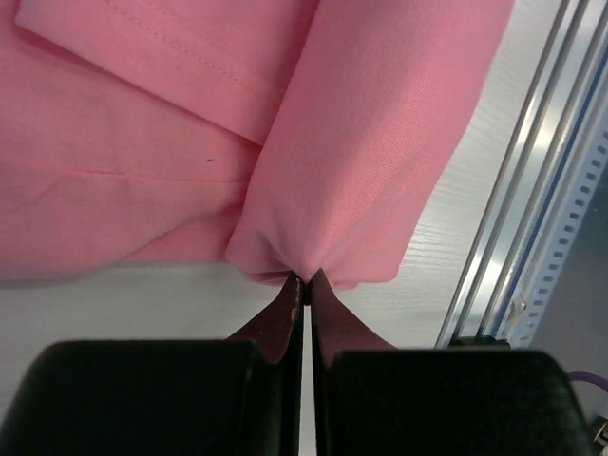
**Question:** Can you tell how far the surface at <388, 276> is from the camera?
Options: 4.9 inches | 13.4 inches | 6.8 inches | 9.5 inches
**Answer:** 6.8 inches

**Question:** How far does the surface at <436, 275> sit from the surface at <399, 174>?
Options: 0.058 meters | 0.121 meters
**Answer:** 0.121 meters

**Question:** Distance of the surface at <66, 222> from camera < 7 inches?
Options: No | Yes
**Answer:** Yes

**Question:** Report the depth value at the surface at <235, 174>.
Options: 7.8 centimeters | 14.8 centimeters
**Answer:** 14.8 centimeters

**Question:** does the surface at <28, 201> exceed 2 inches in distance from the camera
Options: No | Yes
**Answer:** Yes

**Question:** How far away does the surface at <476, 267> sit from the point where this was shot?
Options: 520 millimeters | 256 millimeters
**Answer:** 256 millimeters

